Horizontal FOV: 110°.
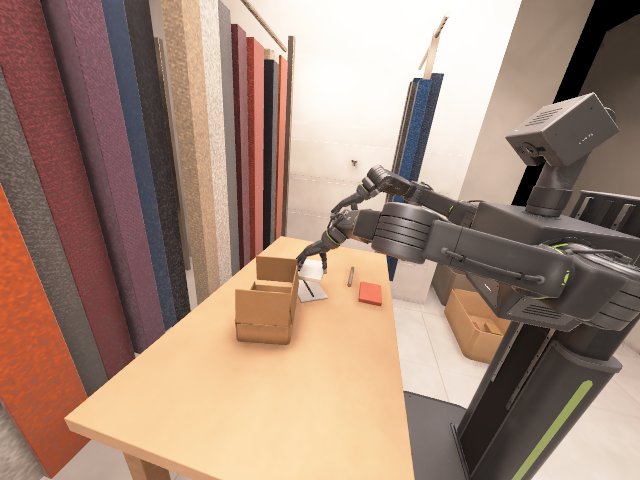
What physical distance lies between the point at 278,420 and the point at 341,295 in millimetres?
445

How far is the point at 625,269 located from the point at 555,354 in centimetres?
36.0

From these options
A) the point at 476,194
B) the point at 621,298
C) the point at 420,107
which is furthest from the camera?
the point at 476,194

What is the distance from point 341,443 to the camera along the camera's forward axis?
1.302ft

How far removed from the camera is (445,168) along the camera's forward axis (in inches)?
67.80

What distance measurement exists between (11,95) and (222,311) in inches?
23.27

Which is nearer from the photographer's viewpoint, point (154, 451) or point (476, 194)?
point (154, 451)

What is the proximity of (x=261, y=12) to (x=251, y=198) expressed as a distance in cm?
157.0

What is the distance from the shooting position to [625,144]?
2165mm

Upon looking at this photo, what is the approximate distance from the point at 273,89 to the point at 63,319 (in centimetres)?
112.0

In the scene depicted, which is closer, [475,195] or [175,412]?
[175,412]

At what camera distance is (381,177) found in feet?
2.50

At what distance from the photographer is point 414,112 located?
3.936ft

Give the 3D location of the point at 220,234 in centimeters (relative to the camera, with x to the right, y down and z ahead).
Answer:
(-38.8, -2.1, 87.6)

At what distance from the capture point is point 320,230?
2117 millimetres

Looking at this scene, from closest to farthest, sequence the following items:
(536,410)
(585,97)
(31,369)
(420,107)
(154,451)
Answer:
(154,451) → (585,97) → (31,369) → (536,410) → (420,107)

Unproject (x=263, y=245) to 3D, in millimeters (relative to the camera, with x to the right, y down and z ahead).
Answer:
(-346, 34, 1375)

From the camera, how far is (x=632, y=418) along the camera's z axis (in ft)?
4.27

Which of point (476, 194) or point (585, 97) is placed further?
point (476, 194)

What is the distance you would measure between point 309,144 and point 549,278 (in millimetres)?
1825

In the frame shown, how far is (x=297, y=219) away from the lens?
2131 mm

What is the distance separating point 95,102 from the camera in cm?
45.2

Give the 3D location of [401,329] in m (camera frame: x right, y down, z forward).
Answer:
(0.654, 0.718, 1.803)
